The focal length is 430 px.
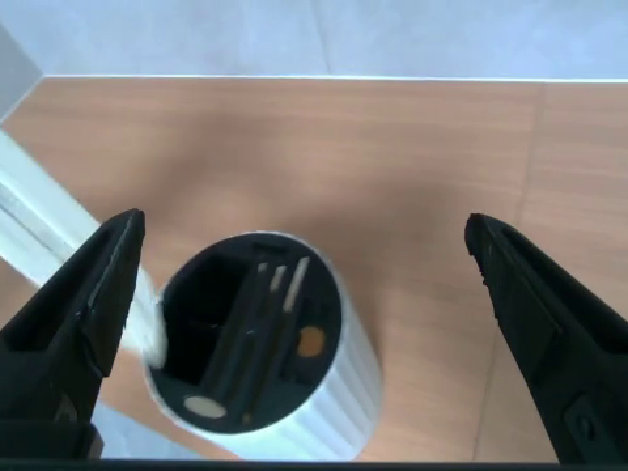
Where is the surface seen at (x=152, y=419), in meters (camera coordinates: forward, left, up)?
(0.451, 0.177, -0.201)

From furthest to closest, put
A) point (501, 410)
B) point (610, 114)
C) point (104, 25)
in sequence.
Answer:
1. point (104, 25)
2. point (610, 114)
3. point (501, 410)

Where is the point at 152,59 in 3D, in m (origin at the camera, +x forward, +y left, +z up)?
(0.801, 0.315, 0.342)

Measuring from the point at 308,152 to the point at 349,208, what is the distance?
0.131m

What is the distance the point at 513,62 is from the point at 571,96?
3.21 inches

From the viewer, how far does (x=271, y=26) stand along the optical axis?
649 millimetres

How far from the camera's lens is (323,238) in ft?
1.773

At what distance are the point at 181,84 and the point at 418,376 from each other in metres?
0.684

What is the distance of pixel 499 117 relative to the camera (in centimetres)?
58.3

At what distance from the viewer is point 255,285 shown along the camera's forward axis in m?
0.301

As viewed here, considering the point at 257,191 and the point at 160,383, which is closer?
the point at 160,383

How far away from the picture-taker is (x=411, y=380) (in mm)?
422

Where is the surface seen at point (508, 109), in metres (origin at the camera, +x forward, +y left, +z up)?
(0.582, -0.253, 0.166)

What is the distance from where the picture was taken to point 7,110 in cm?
91.9

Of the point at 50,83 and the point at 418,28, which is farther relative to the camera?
the point at 50,83

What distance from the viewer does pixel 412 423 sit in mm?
398

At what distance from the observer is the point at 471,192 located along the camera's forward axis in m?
0.531

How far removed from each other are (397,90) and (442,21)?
11.6cm

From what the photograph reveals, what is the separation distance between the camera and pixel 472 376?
40.9 cm

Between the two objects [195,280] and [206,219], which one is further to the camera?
[206,219]

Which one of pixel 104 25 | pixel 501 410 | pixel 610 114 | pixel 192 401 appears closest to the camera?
pixel 192 401

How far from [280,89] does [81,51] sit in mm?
475

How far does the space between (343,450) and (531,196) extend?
0.352m
